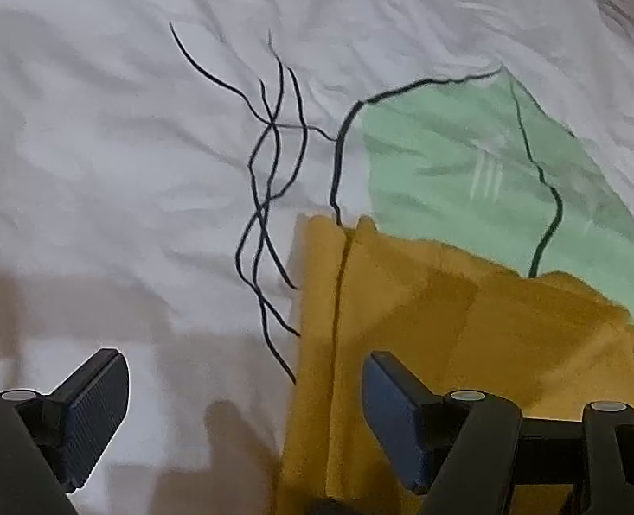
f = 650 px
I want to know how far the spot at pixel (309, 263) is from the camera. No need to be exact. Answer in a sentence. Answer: The distance from the camera to the spot at pixel (309, 263) is 0.27 meters.
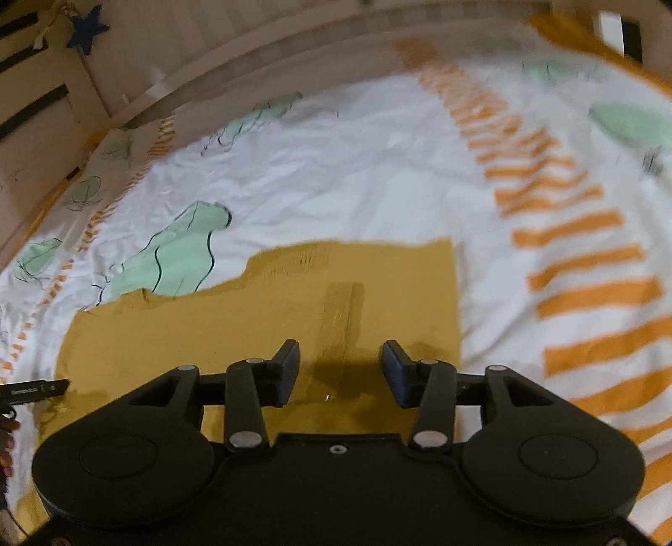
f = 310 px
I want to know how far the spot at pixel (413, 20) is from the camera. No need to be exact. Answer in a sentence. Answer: The distance from the camera to the spot at pixel (413, 20) is 0.68 meters.
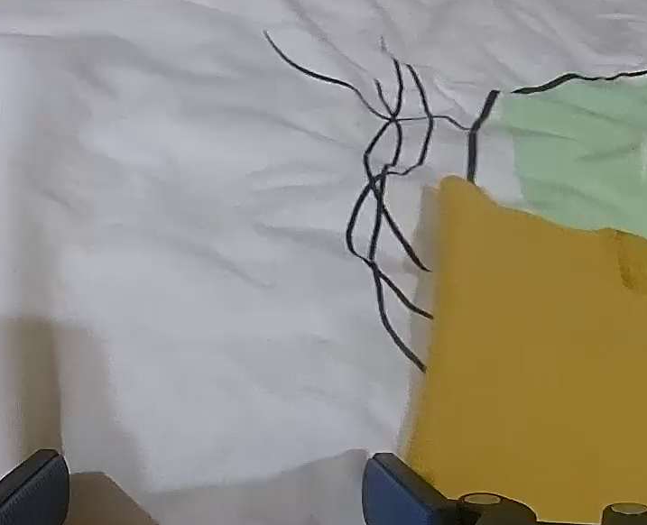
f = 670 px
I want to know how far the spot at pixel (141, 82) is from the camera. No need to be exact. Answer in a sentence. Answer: The distance from the camera to the spot at pixel (141, 82) is 0.25 meters.
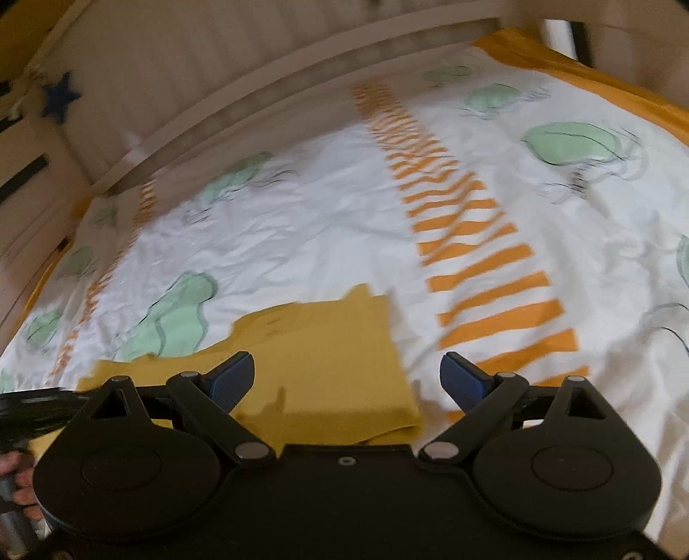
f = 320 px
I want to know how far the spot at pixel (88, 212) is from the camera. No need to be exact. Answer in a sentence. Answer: The distance from the camera to the spot at pixel (88, 212) is 0.90 meters.
